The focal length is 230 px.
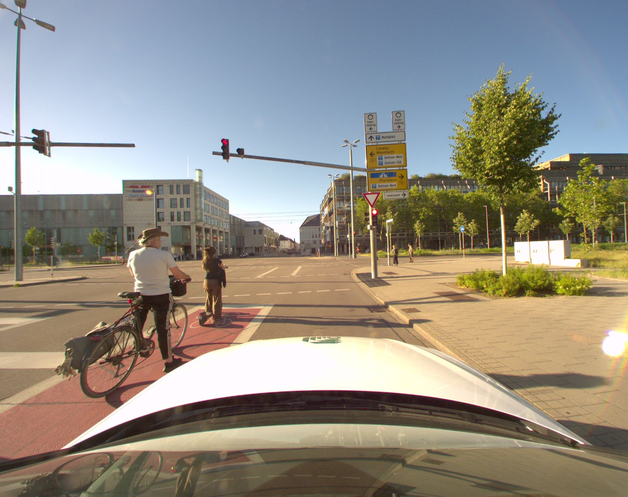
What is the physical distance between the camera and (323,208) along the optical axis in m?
77.2

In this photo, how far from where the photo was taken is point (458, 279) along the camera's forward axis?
8134 mm

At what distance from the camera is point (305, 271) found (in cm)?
1540

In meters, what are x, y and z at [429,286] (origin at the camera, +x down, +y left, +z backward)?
(1.34, -3.86, -8.17)

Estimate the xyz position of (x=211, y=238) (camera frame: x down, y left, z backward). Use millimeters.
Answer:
(-2736, 32857, -72104)

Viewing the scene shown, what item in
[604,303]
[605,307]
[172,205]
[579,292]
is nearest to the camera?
[605,307]

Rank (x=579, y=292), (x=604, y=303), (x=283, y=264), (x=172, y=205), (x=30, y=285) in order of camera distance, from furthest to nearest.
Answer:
(x=172, y=205)
(x=283, y=264)
(x=30, y=285)
(x=579, y=292)
(x=604, y=303)

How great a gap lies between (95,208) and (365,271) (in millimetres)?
75882

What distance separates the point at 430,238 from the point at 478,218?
45.0ft

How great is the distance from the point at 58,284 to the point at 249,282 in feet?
31.4

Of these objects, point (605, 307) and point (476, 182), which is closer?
point (605, 307)

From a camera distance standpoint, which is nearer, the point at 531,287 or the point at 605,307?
the point at 605,307

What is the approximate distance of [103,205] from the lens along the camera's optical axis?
59987mm

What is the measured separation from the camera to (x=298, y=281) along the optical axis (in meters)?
10.7

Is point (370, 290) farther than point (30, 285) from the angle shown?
No

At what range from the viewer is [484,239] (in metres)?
70.5

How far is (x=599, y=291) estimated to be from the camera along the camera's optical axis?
605cm

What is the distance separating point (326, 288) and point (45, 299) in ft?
30.2

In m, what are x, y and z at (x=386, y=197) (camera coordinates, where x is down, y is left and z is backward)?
(-2.29, -3.19, -11.11)

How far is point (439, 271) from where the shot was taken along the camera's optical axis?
12703 millimetres

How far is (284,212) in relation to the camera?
3407 centimetres

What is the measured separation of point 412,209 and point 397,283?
53.2 metres

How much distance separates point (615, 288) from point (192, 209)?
6981cm
